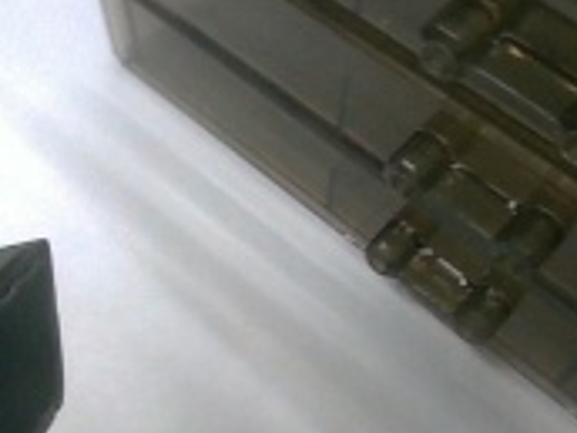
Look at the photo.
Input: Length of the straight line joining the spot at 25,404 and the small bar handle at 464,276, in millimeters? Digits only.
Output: 105
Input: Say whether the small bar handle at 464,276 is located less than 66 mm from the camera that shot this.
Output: No.
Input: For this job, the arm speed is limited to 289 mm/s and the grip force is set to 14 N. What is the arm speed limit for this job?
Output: 289 mm/s
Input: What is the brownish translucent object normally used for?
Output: Storing small items
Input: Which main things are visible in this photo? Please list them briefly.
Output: Smoky plastic drawers with handles, white surface, dark gripper finger
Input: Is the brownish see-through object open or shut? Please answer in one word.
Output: Shut
